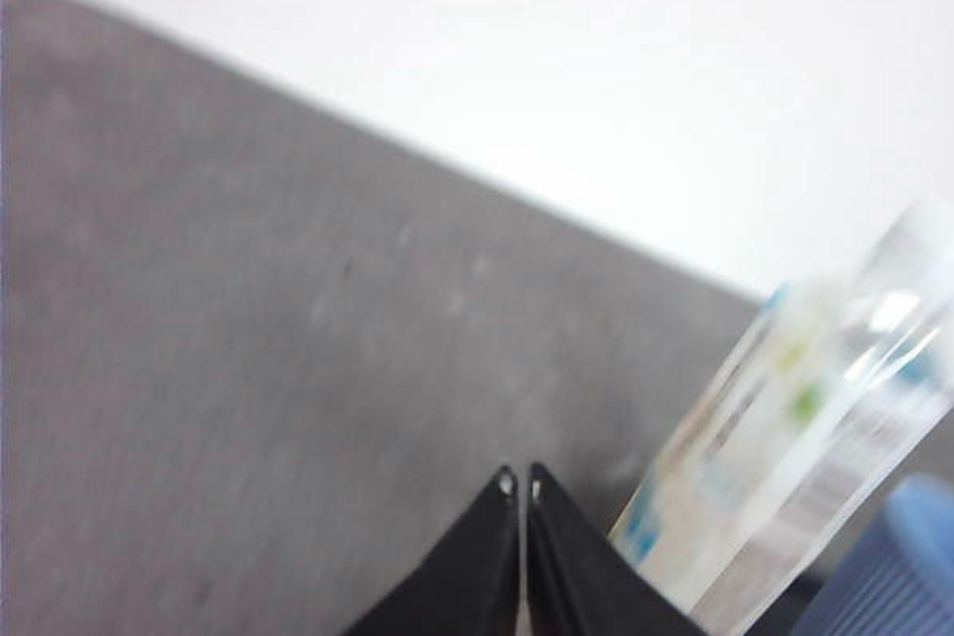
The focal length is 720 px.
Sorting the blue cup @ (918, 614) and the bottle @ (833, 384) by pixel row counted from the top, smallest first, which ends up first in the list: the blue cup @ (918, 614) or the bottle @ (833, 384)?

The bottle

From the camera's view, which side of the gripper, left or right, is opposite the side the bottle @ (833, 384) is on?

Left

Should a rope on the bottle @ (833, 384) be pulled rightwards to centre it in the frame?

No

